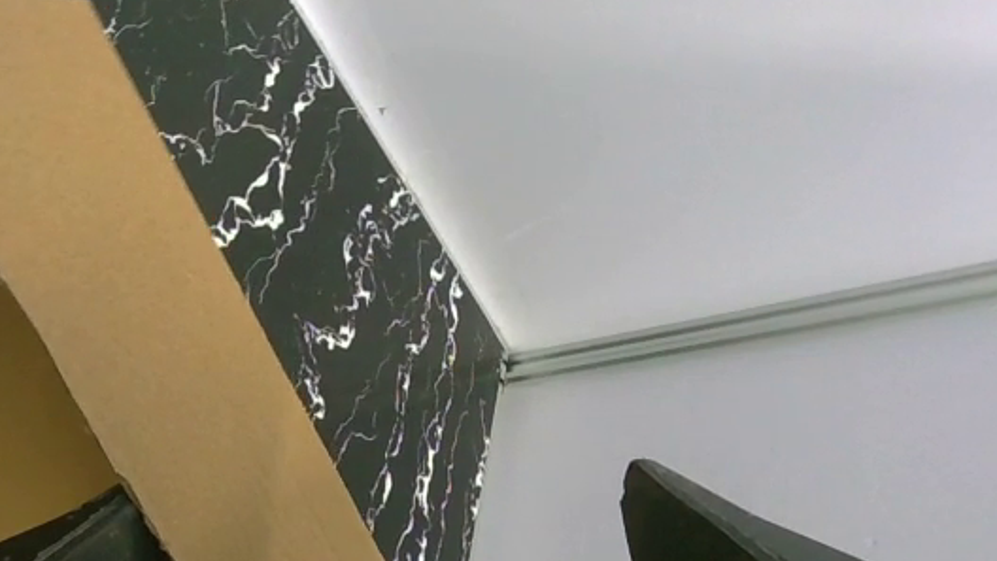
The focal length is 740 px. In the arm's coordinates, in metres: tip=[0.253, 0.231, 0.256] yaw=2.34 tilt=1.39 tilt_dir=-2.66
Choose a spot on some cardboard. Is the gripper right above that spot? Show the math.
Cardboard: pixel (33, 333)
Spot straight below the gripper: (312, 491)
Error right in the image ≈ -0.064 m
Error up in the image ≈ 0.016 m
Image right, in the arm's axes = (cos(yaw), sin(yaw)) = (cos(2.34), sin(2.34)) = (-0.696, 0.718)
Image up, in the arm's axes = (-sin(yaw), cos(yaw)) = (-0.718, -0.696)
Move = error right × image right + error up × image up = -0.064 × (-0.696, 0.718) + 0.016 × (-0.718, -0.696) = (0.033, -0.057) m
New position = tip + move = (0.253, 0.231) + (0.033, -0.057) = (0.286, 0.174) m
Length of the move = √(0.033² + (-0.057)²) = 0.066 m
Lined up (within 0.02 m)? 0.066 ≥ 0.02, so no
